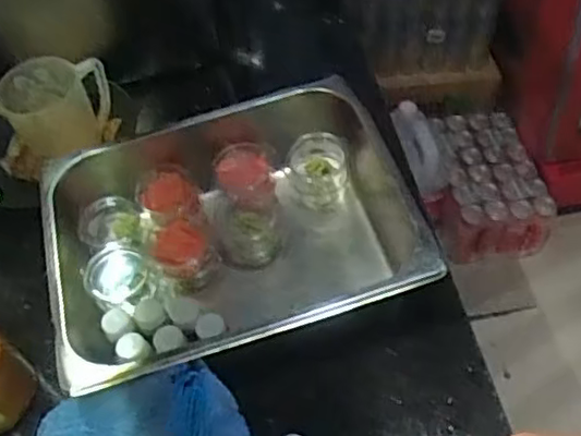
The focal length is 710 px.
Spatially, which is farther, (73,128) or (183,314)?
(73,128)

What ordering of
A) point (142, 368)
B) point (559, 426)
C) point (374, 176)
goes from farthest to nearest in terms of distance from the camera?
point (559, 426) → point (374, 176) → point (142, 368)

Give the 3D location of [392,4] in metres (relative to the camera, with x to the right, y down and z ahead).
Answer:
(0.234, -0.487, 1.621)

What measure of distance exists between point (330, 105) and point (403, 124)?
3.151 ft

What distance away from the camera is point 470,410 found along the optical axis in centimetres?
59.1

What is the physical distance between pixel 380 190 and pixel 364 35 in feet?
3.22

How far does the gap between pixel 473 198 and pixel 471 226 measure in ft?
0.21

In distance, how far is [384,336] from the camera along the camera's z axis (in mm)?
629

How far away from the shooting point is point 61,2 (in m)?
0.81

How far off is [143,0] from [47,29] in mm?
118

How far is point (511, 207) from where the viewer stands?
162.5cm

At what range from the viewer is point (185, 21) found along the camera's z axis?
2.859 ft

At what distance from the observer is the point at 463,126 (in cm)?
181.0

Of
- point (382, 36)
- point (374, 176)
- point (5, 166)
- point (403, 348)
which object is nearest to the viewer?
point (403, 348)

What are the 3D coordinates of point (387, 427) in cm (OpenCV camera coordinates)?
(8.2, 17.7, 59.2)

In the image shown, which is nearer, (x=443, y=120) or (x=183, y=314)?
(x=183, y=314)

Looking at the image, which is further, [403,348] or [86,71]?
[86,71]

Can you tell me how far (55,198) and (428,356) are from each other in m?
0.38

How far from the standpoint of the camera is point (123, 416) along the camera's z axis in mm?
562

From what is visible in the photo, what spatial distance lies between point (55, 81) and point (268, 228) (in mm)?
321

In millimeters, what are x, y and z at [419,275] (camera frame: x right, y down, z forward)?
(104, 46, 570)

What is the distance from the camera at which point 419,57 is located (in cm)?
172.7

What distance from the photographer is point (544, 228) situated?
1687mm
